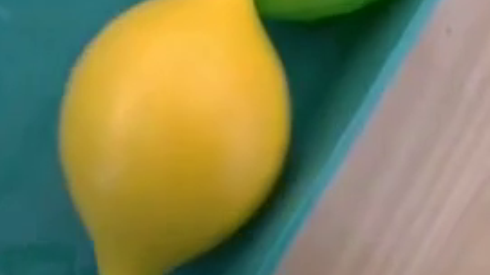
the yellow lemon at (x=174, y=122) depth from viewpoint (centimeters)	11
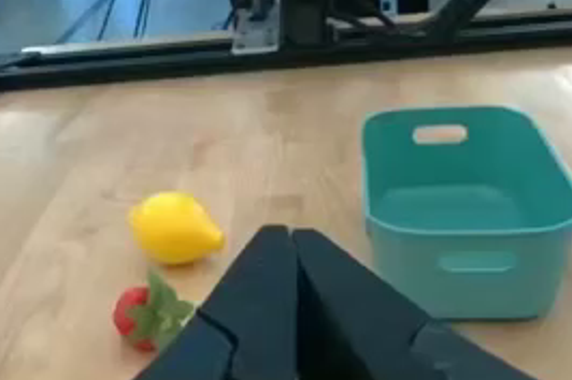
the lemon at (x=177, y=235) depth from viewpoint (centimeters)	41
